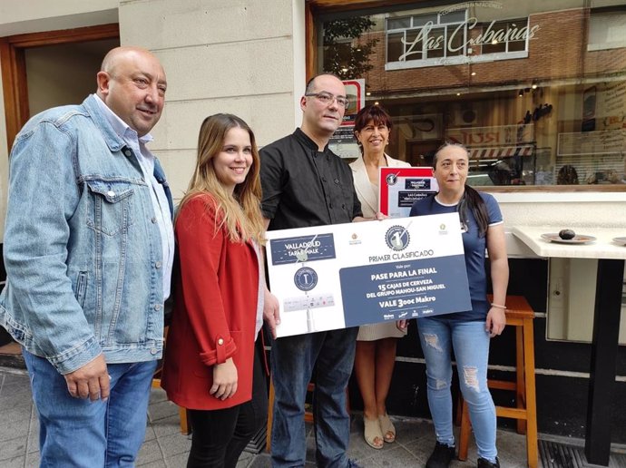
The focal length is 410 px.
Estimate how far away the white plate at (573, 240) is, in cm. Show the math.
Endpoints: (540, 236), (596, 240)
Actual size ≈ 29.8 cm
Size in pixels = √((596 − 540)² + (240 − 236)²) = 56 px
Distance = focal length × actual size ÷ size in pixels = 410 × 29.8 ÷ 56 = 218.2 cm
